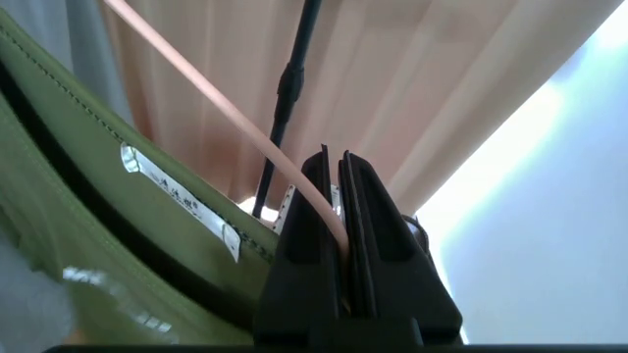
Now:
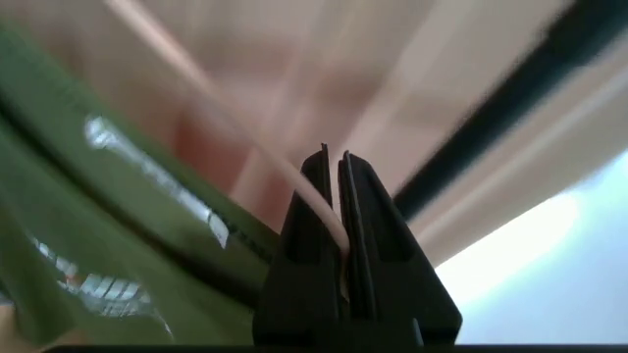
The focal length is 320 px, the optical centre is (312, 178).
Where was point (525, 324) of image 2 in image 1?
[518, 216]
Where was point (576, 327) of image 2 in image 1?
[560, 207]
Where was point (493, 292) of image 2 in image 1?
[490, 195]
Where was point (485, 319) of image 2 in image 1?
[485, 221]
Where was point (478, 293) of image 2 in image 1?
[478, 199]
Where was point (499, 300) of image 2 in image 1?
[496, 200]
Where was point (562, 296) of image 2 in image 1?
[549, 182]
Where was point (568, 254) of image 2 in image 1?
[552, 142]
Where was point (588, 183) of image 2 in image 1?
[566, 72]
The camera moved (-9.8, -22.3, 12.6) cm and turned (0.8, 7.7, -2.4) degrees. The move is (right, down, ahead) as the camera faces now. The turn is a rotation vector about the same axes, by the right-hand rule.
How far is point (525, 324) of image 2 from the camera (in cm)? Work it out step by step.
Match in image 1: (518, 216)
Lens distortion: small
With the camera's turn undone = (518, 216) rotated by (-0.8, -7.7, 2.4) degrees = (460, 225)
Shift in y = 225 - 324 = -99 px
Pixels from centre = 225 - 178 = 47 px
Depth = (focal length × move down - pixels from centre × move ahead) / shift = (320 × (-22.3) - 47 × 12.6) / (-99) = (-7136 - 592.2) / (-99) = -7728.2 / (-99) = 78.1 cm
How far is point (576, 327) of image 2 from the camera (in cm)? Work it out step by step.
Match in image 1: (560, 207)
Lens distortion: small
With the camera's turn undone = (560, 207) rotated by (-0.8, -7.7, 2.4) degrees = (496, 217)
Shift in y = 217 - 327 = -110 px
Pixels from centre = 217 - 178 = 39 px
Depth = (focal length × move down - pixels from centre × move ahead) / shift = (320 × (-22.3) - 39 × 12.6) / (-110) = (-7136 - 491.4) / (-110) = -7627.4 / (-110) = 69.3 cm
